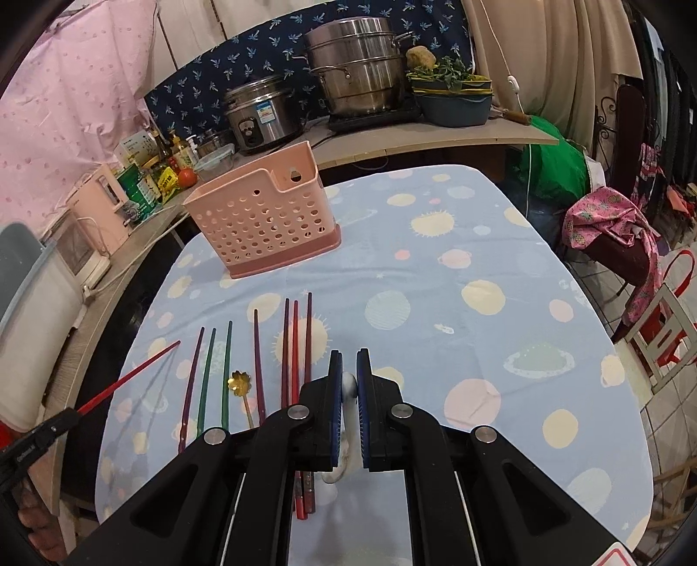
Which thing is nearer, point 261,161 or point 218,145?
point 261,161

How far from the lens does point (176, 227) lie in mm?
680

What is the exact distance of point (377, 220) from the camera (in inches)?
15.68

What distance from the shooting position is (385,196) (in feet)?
1.45

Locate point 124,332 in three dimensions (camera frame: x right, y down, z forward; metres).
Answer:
(-0.586, 0.104, 0.511)

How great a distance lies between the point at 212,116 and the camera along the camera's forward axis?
91.8 cm

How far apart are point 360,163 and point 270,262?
365 millimetres

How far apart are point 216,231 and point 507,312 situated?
0.37m

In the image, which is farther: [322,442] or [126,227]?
[126,227]

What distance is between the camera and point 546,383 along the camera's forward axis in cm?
17.9

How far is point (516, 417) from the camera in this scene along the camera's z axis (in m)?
0.17

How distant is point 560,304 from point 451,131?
560mm

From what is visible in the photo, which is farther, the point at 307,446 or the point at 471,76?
the point at 471,76

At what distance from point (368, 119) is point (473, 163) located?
1.080 ft

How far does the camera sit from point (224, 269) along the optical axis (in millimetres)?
431

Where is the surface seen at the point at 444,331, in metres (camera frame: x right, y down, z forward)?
(0.090, 0.037, 0.245)

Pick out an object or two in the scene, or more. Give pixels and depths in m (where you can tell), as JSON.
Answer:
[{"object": "light blue spotted cloth", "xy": [435, 270], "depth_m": 0.299}, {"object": "rice cooker", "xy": [261, 113], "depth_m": 0.697}, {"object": "white ceramic spoon", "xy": [348, 387]}]

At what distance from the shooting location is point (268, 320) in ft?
1.04
